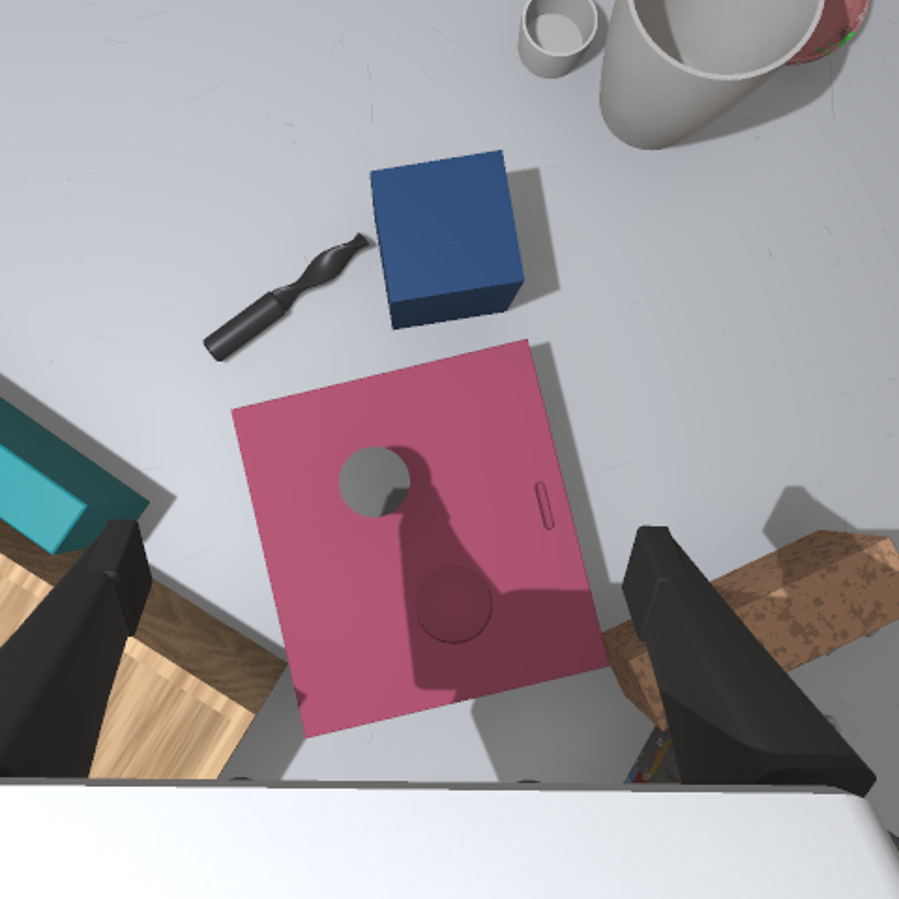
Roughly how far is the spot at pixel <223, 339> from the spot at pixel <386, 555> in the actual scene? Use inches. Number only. 5
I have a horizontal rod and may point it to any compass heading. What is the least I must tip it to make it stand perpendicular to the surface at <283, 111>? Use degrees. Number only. 90
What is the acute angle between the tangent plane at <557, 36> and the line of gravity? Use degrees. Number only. 90
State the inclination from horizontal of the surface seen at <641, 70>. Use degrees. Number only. 86
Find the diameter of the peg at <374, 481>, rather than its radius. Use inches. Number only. 1
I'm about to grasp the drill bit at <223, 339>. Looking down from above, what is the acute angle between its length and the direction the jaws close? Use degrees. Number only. 37
